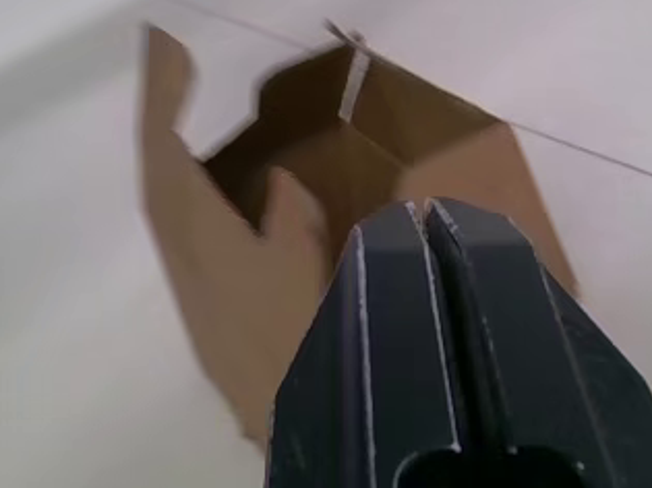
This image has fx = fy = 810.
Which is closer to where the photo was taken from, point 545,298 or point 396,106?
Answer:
Point 545,298
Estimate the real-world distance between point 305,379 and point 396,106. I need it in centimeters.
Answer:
17.1cm
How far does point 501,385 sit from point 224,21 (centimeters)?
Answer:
45.5cm
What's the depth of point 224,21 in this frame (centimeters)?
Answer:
48.8cm
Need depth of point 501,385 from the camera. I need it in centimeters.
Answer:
6.3cm
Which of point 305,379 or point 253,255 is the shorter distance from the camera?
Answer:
Point 305,379
